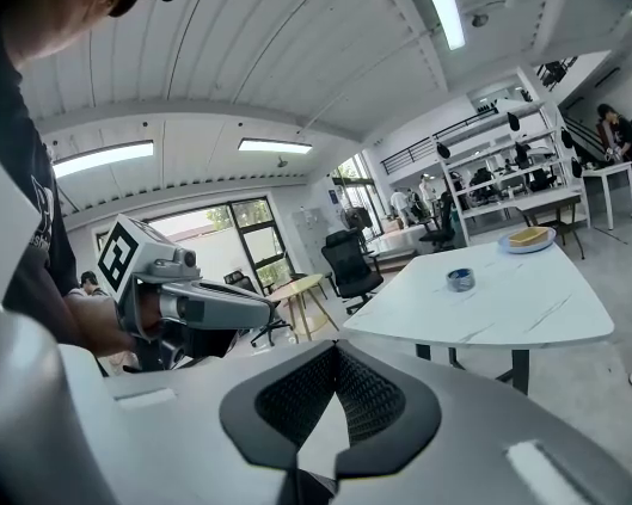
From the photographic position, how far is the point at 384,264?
3530 mm

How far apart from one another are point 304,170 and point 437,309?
15.336 ft

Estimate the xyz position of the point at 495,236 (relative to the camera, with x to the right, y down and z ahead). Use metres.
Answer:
(2.698, -0.250, 1.963)

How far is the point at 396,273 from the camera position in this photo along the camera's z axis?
3055mm

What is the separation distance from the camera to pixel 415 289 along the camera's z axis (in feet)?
2.014

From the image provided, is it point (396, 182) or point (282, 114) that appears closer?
point (282, 114)

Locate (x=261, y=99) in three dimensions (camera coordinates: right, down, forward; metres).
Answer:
(-0.706, -1.819, 1.774)

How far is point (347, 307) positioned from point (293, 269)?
2.347 meters

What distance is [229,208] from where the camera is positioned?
373.2 cm

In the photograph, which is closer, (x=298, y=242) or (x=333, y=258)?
(x=333, y=258)

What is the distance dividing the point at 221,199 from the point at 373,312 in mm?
3874

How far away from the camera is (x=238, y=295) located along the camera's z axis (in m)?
0.180

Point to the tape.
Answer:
[460,278]

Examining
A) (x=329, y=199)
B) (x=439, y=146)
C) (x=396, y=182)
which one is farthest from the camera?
(x=396, y=182)

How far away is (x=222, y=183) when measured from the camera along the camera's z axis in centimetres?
336.5

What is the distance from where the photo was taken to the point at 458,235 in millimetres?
2953

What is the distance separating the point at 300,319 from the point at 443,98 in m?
4.580

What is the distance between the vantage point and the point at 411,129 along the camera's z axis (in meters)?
6.160
